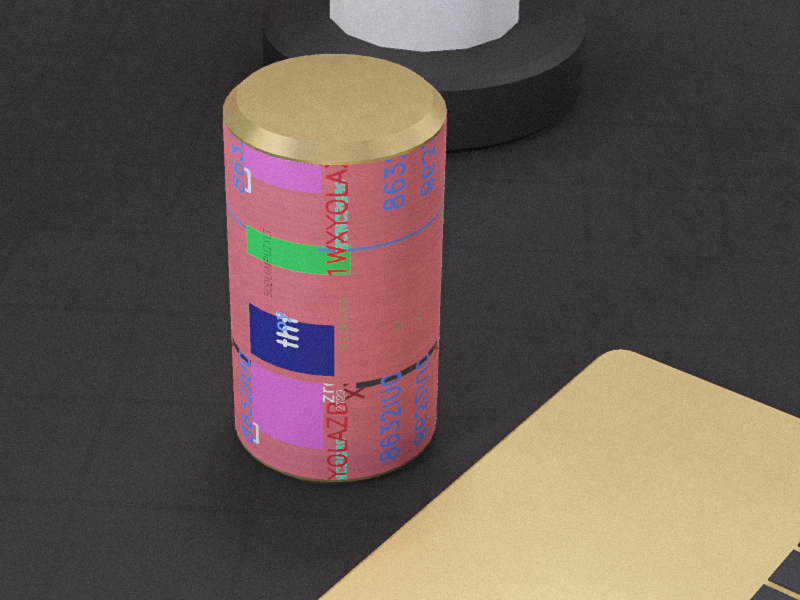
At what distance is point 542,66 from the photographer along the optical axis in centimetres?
76.3

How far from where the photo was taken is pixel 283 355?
552 millimetres

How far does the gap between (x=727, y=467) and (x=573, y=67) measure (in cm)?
26.3

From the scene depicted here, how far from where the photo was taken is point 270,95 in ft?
1.762

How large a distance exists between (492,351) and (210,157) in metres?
0.178

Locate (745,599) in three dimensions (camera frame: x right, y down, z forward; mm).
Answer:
(98, 85, 520)

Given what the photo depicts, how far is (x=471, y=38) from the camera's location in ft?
2.524

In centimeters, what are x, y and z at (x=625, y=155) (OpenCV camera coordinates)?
(9.4, -6.1, 76.7)

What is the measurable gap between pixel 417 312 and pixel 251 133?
0.253 feet

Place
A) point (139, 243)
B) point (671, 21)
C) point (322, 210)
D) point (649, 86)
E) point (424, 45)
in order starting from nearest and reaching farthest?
point (322, 210) < point (139, 243) < point (424, 45) < point (649, 86) < point (671, 21)

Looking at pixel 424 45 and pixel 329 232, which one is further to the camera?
pixel 424 45

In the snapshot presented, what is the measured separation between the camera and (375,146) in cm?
51.5

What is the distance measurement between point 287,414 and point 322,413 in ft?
0.038

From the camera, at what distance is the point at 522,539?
54.0 centimetres

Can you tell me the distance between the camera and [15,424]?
1.978ft

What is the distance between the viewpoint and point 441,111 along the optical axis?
21.11 inches

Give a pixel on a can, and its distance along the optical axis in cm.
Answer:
(335, 263), 53.0 cm

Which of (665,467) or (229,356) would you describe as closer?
(665,467)
